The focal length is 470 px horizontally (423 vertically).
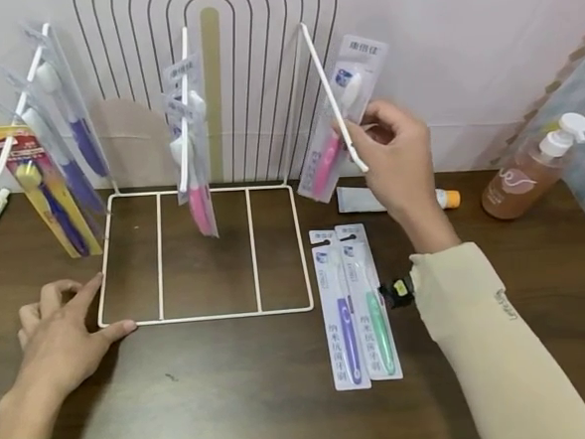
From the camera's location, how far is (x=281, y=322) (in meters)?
0.578

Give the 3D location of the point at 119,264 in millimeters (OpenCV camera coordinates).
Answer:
(-221, 63, 597)

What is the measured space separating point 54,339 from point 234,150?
12.89 inches

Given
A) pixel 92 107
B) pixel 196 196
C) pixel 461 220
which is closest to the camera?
pixel 196 196

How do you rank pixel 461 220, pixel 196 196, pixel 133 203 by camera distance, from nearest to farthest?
1. pixel 196 196
2. pixel 133 203
3. pixel 461 220

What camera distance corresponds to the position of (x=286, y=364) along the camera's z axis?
1.796 feet

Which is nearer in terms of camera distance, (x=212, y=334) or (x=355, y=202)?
(x=212, y=334)

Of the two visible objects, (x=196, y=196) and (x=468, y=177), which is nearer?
(x=196, y=196)

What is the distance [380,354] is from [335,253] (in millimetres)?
153

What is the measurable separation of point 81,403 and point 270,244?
30.0 cm

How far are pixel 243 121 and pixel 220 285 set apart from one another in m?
0.227

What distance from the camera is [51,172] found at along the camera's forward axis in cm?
38.5

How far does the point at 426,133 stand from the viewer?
1.471ft

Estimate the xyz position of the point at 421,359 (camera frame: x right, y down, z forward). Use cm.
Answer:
(15.2, 18.3, 56.8)

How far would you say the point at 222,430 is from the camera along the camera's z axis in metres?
0.494

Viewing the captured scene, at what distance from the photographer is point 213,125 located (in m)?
0.580

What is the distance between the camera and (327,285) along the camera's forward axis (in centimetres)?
60.8

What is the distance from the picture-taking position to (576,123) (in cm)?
55.6

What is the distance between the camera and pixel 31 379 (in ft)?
1.383

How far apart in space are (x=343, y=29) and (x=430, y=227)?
235mm

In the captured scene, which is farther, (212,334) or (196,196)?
(212,334)

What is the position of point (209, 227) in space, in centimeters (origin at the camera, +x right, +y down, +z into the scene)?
(-9.3, 1.0, 52.9)

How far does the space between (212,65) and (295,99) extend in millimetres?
107
